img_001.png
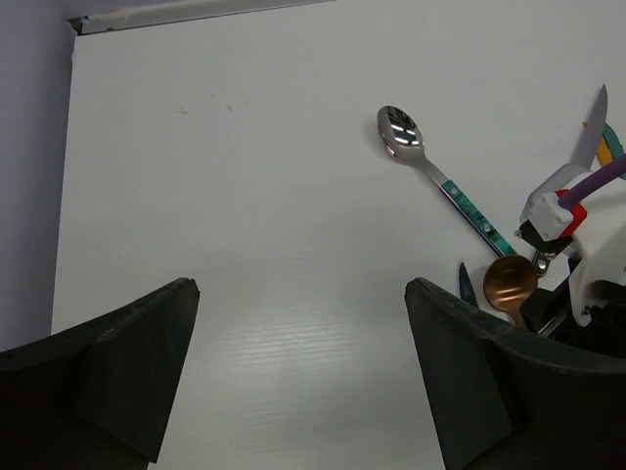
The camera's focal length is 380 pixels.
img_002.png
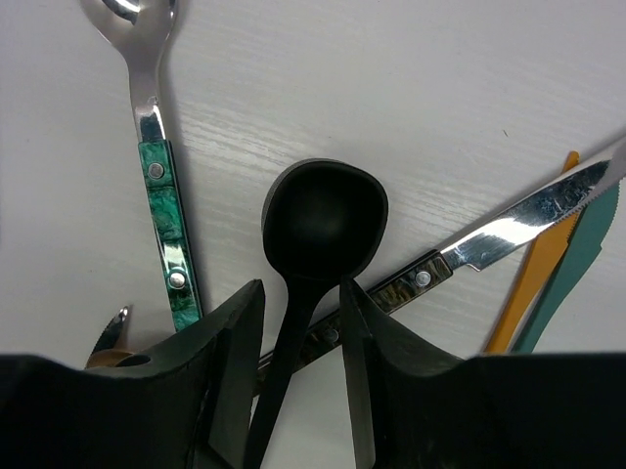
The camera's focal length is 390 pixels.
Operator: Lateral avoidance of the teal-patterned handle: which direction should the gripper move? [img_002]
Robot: right
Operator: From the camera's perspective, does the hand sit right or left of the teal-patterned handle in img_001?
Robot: left
